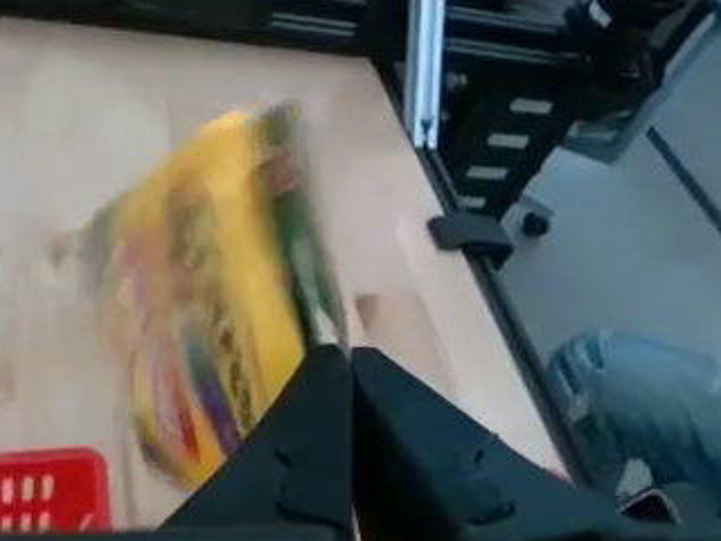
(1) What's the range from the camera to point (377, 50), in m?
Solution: ~0.605 m
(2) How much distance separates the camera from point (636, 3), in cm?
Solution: ~67.4 cm
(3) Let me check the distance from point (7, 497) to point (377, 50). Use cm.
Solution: ~46.1 cm
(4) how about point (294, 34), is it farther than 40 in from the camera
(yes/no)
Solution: No
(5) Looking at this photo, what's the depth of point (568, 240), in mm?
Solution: ~1960 mm
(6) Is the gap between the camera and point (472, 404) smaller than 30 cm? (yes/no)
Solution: No
